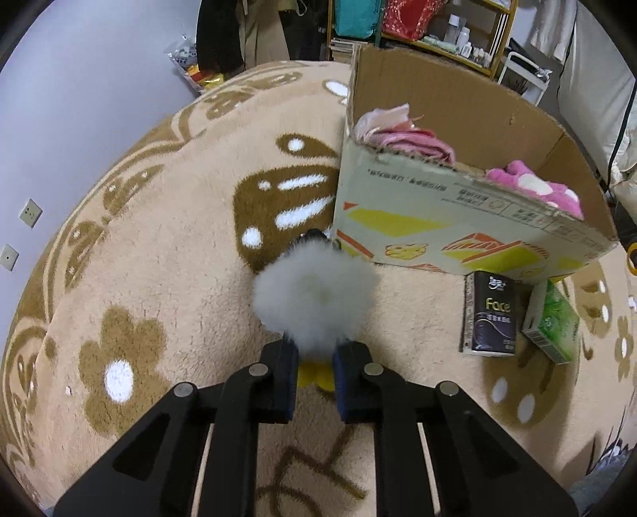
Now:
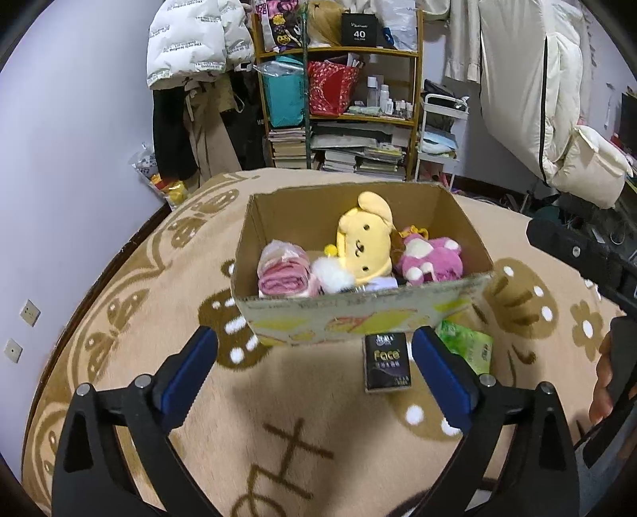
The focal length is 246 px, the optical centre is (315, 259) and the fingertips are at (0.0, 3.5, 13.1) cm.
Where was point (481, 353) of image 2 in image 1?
[572, 331]
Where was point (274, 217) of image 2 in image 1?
[376, 81]
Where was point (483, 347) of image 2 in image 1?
[574, 326]
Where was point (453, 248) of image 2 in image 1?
[573, 198]
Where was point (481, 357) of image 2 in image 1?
[571, 336]
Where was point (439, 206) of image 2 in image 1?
[555, 150]
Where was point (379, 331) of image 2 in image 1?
[493, 270]
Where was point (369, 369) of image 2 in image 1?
[478, 320]
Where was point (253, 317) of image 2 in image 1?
[363, 195]
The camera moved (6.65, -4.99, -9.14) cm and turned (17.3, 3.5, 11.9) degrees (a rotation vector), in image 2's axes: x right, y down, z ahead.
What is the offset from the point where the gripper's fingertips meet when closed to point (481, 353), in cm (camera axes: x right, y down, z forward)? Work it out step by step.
Same point in image 1: (572, 331)
Lens distortion: too large to triangulate
Depth by eye ≈ 21.3 cm
Right of the camera ≈ 18.5 cm
Down from the camera ≈ 10.5 cm
From the fingertips = (right, down, depth) − fingertips = (18.5, 10.5, 21.3) − (0.0, 3.5, 13.1) = (18.5, 7.0, 8.2) cm
Would the fingertips close on that exact spot? no
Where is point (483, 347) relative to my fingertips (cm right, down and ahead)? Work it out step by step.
Same point in image 1: (574, 326)
Lens distortion: too large to triangulate
Depth by eye ≈ 21.6 cm
Right of the camera ≈ 19.1 cm
Down from the camera ≈ 10.0 cm
From the fingertips = (right, down, depth) − fingertips = (19.1, 10.0, 21.6) − (0.0, 3.5, 13.1) = (19.1, 6.5, 8.5) cm
Would the fingertips close on that exact spot? no
